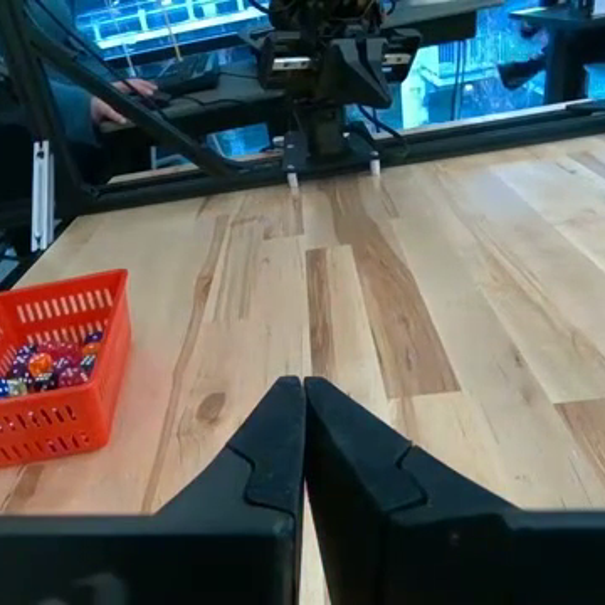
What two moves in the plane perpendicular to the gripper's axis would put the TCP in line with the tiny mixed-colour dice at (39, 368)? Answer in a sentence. To center the tiny mixed-colour dice at (39, 368) on the tool axis, the gripper moves 17.2cm left and 13.1cm down.
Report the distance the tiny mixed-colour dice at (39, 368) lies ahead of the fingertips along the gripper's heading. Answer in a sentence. The forward distance from the fingertips along the gripper's axis to the tiny mixed-colour dice at (39, 368) is 26.2cm.
